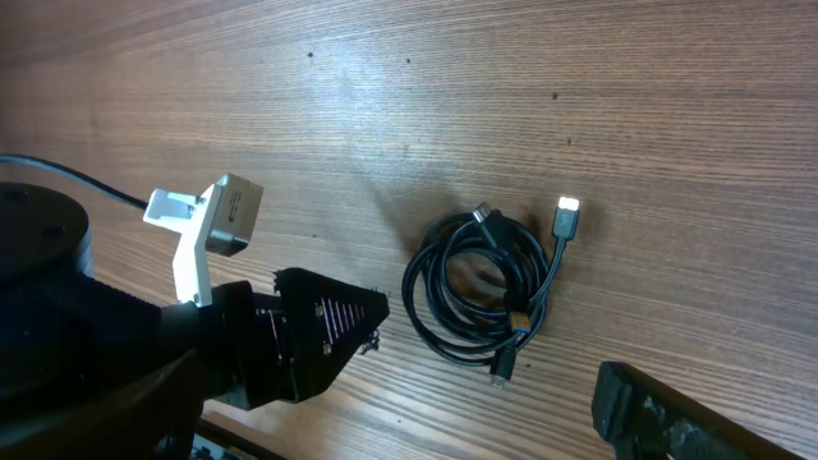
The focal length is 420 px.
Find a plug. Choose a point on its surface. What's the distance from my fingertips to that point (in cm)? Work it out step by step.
Where the fingertips would meet: pixel (403, 381), depth ≈ 9.5 cm
Plug: pixel (566, 215), depth ≈ 27.7 cm
Ahead = object depth - fingertip depth = 27.7 - 9.5 = 18.2 cm
Right of the fingertips ≈ 10.9 cm
Down from the fingertips ≈ -4.4 cm
Straight-line distance = sqrt(ahead^2 + right^2 + down^2) = sqrt(18.2^2 + 10.9^2 + (-4.4)^2) = 21.7 cm
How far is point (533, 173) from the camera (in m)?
0.310
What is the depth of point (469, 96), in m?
0.323
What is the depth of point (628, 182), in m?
0.283
